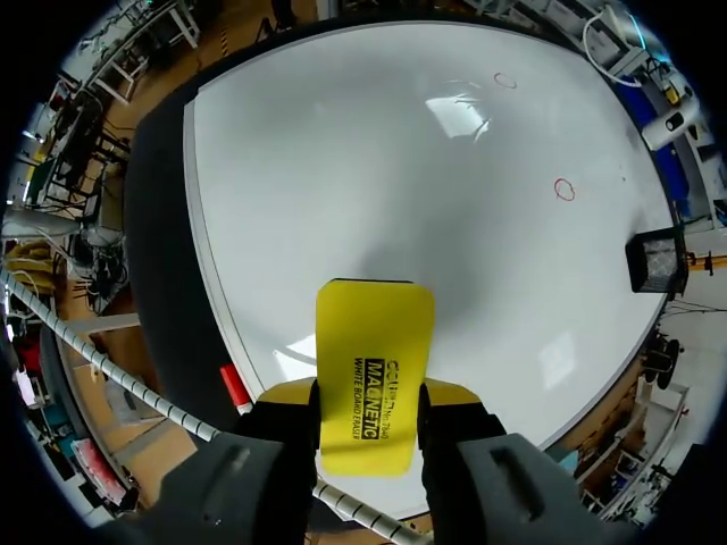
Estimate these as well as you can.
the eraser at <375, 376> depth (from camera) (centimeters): 9
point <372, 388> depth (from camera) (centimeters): 9
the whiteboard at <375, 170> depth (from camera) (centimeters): 18
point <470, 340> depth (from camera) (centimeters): 17
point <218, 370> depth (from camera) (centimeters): 17
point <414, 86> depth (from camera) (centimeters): 18
